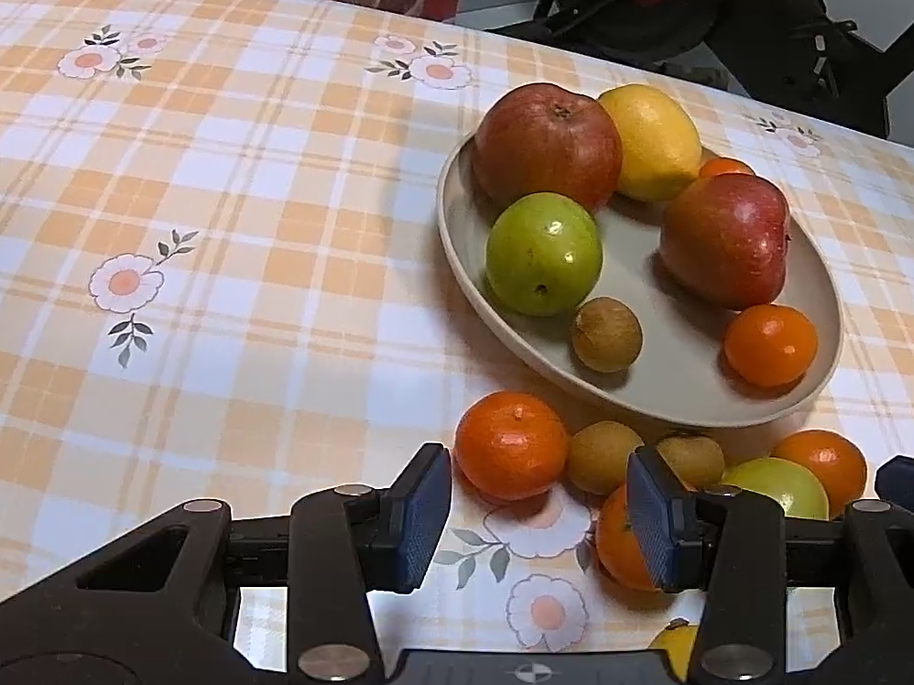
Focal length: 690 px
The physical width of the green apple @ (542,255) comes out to 4 centimetres.
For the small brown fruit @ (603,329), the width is 3 centimetres.
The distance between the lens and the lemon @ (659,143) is 32 centimetres.
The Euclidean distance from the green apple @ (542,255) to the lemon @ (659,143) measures 10 centimetres.
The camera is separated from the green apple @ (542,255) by 25 centimetres.
